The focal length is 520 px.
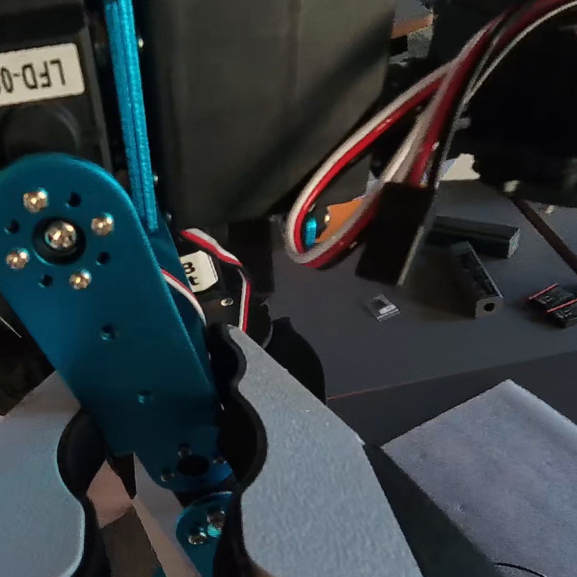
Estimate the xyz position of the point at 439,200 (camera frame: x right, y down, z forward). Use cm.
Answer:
(30.0, -16.8, 129.5)

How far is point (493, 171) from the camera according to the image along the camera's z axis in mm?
109

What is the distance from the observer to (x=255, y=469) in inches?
3.47

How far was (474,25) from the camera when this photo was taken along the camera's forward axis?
0.377 ft

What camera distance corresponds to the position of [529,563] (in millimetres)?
304

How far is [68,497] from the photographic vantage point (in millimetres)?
73

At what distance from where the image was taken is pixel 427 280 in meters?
1.084

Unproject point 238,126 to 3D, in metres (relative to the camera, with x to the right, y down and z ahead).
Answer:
(-0.010, -0.027, 0.099)

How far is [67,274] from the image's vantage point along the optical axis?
0.084 m

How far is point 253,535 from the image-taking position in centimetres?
7.3

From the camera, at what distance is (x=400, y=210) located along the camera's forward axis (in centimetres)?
9.3

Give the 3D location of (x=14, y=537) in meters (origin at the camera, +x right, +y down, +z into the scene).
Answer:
(-0.040, 0.036, 0.064)

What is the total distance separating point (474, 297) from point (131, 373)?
3.033 ft
